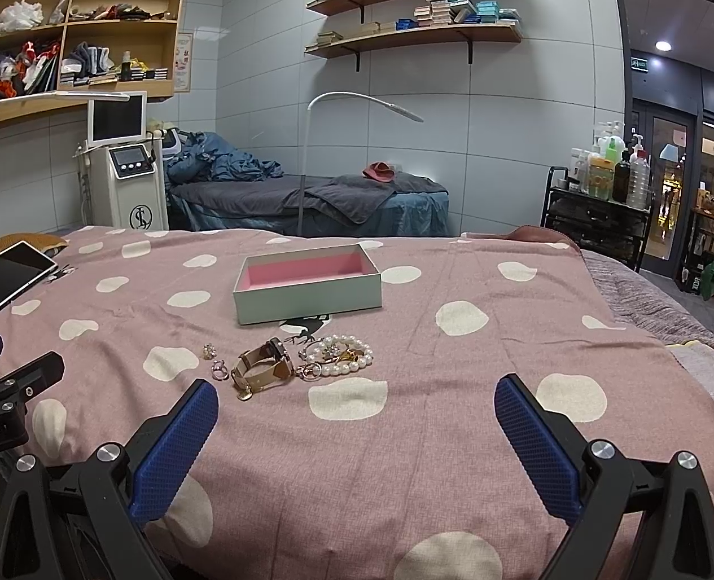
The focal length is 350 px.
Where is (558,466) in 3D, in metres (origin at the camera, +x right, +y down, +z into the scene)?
(0.048, 0.043, 0.065)

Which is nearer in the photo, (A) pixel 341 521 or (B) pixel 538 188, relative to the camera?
(A) pixel 341 521

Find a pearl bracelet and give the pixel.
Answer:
(344, 354)

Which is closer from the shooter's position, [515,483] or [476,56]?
[515,483]

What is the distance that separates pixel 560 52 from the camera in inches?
40.51

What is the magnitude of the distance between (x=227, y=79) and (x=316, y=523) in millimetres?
3229

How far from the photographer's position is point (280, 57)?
2.026m

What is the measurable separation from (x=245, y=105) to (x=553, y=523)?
9.695ft

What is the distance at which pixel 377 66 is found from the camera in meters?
1.619

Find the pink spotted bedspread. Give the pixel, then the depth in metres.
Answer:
(471, 368), 0.318 metres

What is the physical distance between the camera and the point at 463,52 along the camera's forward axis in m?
1.311

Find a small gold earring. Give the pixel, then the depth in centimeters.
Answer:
[209, 350], 37.0 centimeters

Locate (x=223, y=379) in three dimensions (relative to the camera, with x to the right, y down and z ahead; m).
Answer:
(-0.136, 0.092, 0.329)

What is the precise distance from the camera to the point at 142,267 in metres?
0.617

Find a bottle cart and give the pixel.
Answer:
(600, 211)

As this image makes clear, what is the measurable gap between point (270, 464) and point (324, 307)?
262 millimetres

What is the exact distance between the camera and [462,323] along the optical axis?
0.402 m

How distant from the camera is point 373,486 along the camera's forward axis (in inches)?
8.14

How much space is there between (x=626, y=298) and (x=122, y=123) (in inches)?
82.42

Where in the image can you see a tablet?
[9,272]

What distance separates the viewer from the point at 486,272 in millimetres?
533

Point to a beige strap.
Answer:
(263, 363)

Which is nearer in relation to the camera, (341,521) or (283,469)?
(341,521)
